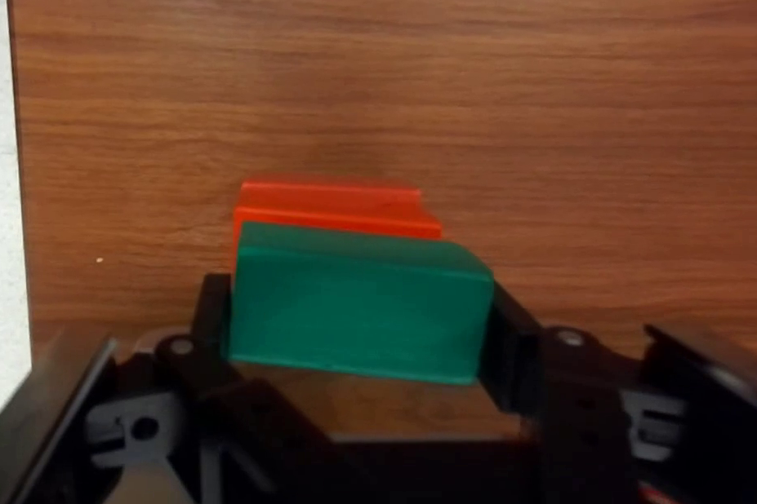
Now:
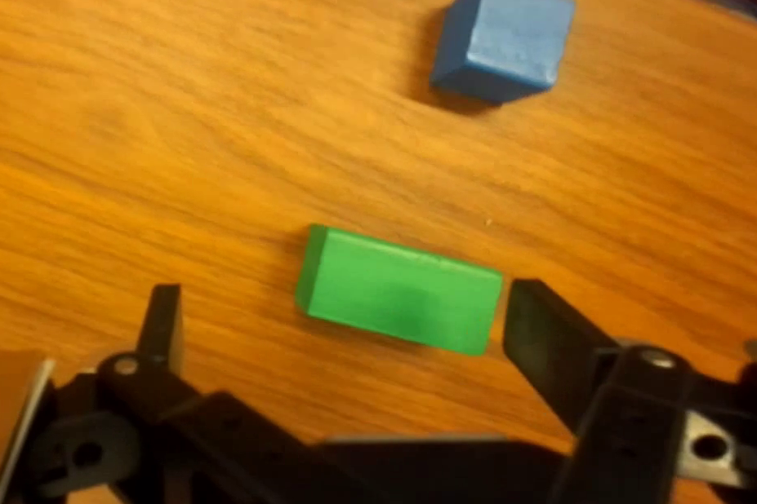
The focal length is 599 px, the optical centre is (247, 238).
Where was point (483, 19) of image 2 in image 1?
out of view
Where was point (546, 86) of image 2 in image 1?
out of view
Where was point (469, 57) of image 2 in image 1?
out of view
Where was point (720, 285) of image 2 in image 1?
out of view
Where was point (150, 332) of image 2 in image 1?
on the gripper
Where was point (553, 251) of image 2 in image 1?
out of view
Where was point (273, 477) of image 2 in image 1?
on the gripper
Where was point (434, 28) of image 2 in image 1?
out of view
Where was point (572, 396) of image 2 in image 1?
on the gripper
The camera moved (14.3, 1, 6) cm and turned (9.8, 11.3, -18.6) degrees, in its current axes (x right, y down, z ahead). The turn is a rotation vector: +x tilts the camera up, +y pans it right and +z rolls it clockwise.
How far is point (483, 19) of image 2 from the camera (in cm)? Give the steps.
Same point in image 1: out of view, so can't triangulate
Depth by eye ≈ 20.0 cm
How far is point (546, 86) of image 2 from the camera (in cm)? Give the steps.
Same point in image 1: out of view, so can't triangulate
Depth by eye ≈ 20.3 cm
